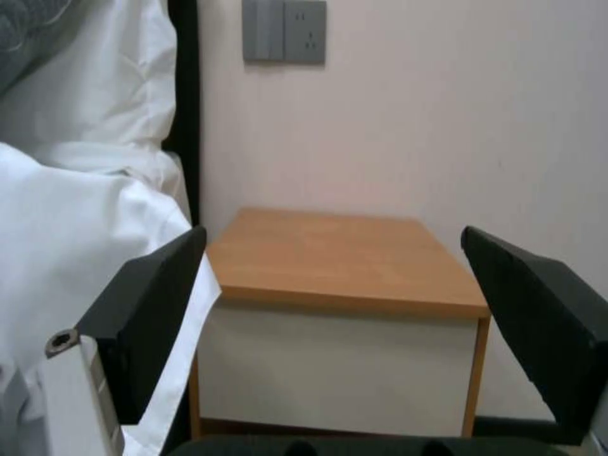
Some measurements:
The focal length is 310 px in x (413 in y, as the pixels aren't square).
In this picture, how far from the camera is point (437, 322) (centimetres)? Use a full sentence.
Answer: The picture puts point (437, 322) at a depth of 37.7 centimetres.
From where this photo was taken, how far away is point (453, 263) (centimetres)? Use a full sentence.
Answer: The distance from the camera to point (453, 263) is 46.1 centimetres.
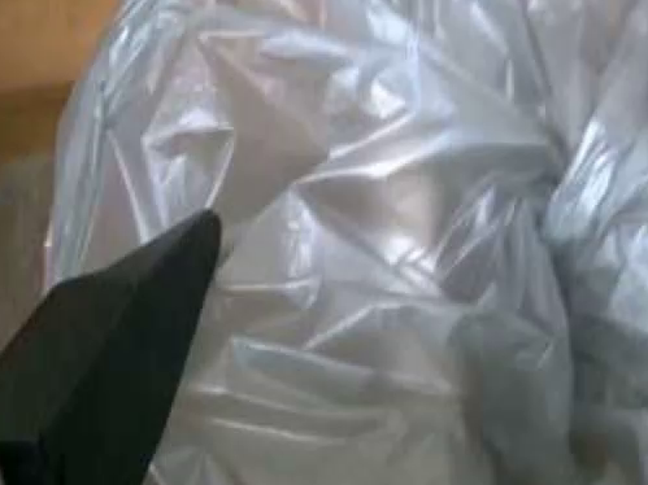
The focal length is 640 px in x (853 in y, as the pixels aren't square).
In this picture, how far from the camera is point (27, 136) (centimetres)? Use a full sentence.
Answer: The picture puts point (27, 136) at a depth of 48.2 centimetres.
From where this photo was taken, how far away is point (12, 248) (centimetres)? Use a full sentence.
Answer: The distance from the camera to point (12, 248) is 47.3 centimetres.
